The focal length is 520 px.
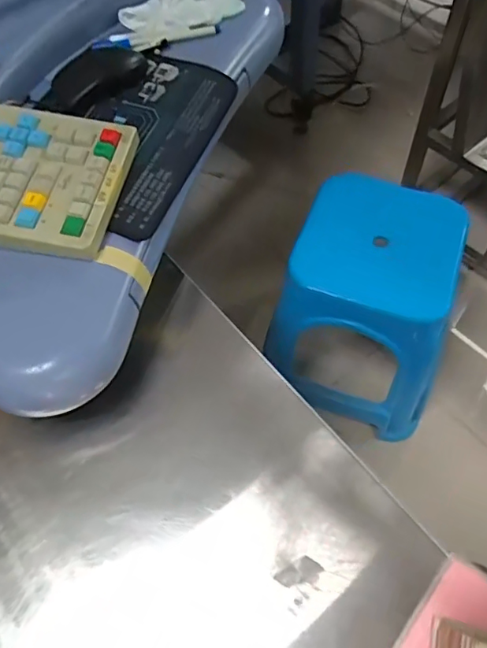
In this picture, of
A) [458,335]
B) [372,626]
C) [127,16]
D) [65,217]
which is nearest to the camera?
[372,626]

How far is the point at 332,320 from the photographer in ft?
2.881

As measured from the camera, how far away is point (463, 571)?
441mm

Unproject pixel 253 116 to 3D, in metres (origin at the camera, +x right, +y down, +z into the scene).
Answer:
(0.031, -0.642, 1.571)

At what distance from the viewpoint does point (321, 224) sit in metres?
0.871

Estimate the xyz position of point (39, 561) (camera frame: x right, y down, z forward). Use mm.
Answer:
(-181, 212, 478)

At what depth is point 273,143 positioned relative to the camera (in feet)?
5.267

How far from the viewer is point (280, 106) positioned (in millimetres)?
1667

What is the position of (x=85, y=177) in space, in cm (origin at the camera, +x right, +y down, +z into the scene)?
(-15.3, -14.2, 49.9)

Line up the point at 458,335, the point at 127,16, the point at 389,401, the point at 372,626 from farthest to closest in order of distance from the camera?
1. the point at 458,335
2. the point at 389,401
3. the point at 127,16
4. the point at 372,626

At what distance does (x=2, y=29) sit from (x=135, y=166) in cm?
22.3

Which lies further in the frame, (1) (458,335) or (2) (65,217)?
(1) (458,335)

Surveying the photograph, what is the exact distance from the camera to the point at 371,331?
0.866m

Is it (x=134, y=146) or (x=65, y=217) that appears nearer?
(x=65, y=217)

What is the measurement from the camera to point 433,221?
0.879 m

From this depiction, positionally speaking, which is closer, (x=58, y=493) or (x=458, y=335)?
(x=58, y=493)

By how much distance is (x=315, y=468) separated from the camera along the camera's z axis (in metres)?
0.496

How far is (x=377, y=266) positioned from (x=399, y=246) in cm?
5.7

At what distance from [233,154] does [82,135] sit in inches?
43.72

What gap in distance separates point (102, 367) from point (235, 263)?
3.361 ft

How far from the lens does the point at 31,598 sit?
467mm

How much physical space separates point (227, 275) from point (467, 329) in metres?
0.744

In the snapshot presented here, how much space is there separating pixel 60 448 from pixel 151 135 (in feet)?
1.117
